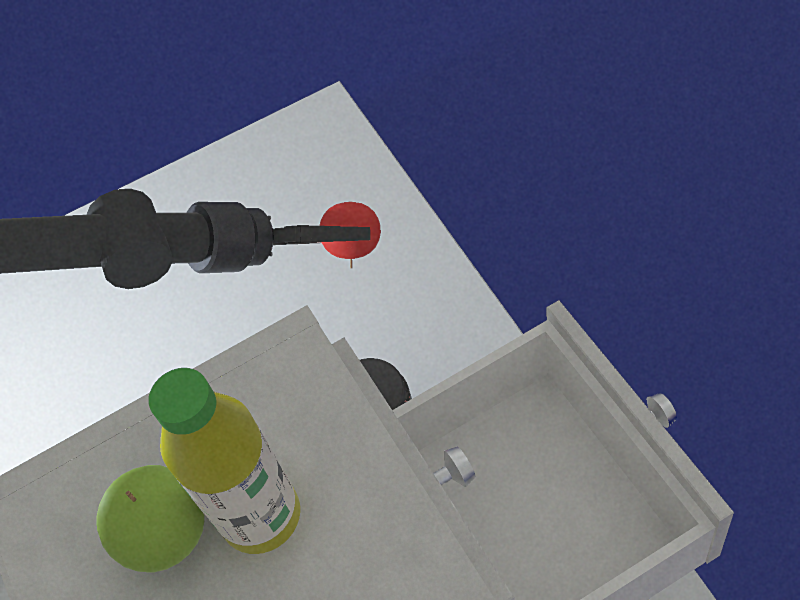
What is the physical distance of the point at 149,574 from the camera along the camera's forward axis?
24.90 inches

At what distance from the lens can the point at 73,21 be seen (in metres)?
3.239

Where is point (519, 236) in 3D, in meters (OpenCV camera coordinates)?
(0.289, -0.153, 2.575)

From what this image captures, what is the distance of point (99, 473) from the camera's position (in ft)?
2.211

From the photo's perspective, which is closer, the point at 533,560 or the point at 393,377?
the point at 533,560

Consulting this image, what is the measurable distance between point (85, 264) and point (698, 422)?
1618 mm

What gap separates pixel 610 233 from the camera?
2542mm

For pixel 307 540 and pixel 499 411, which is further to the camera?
pixel 499 411

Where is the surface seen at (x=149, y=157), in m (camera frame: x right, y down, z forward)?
(-0.679, -0.386, 2.890)

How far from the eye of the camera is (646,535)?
82.2 cm

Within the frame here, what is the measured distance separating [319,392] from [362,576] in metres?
0.125

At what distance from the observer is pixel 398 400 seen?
1.145 m

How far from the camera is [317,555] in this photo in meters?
0.624

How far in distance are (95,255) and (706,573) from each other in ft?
5.059

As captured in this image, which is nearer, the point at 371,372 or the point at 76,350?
the point at 371,372

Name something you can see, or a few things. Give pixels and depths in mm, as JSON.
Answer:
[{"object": "bottle", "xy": [224, 462], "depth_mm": 536}]

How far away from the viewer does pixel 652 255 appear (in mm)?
2492

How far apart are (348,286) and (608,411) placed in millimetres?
655
